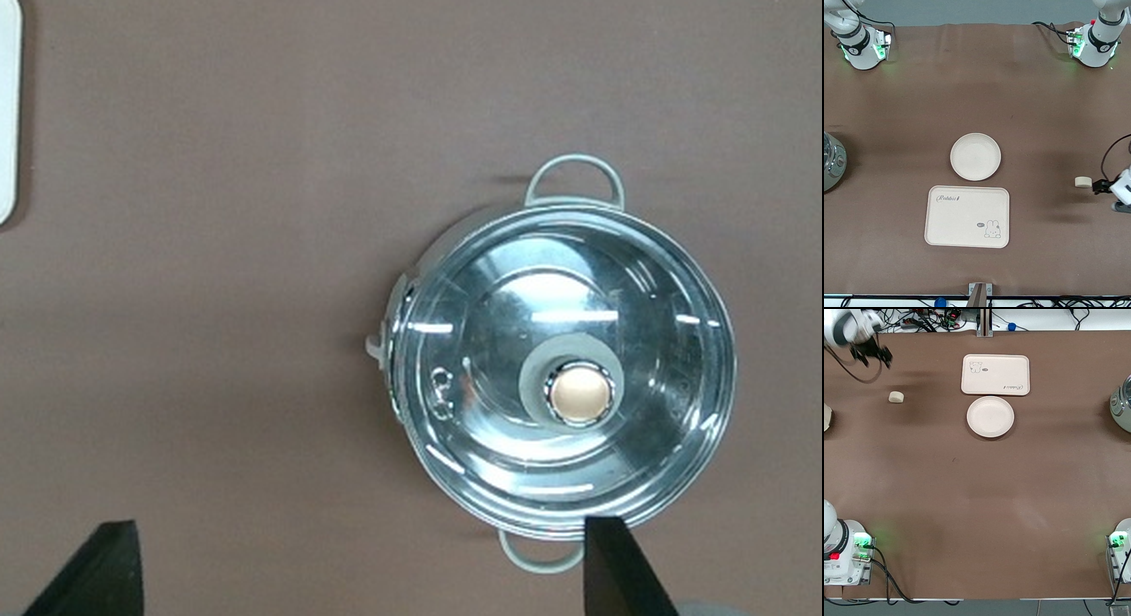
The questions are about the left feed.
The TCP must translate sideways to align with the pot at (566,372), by 11.3 cm to the right.
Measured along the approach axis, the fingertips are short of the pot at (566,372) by 31.7 cm.
